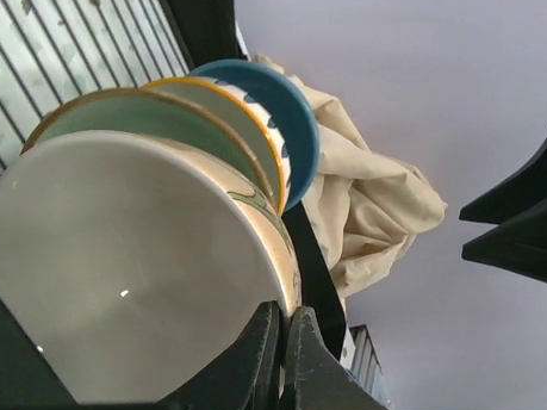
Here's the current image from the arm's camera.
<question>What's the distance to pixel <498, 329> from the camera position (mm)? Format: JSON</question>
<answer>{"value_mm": 663}</answer>
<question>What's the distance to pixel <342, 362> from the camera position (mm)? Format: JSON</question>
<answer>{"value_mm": 615}</answer>
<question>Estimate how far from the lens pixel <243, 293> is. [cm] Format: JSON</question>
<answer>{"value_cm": 16.8}</answer>
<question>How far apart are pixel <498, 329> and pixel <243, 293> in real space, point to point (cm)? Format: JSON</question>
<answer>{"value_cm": 62.6}</answer>
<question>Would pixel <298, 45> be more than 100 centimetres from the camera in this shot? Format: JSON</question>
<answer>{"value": false}</answer>
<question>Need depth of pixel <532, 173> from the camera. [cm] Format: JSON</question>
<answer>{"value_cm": 40.7}</answer>
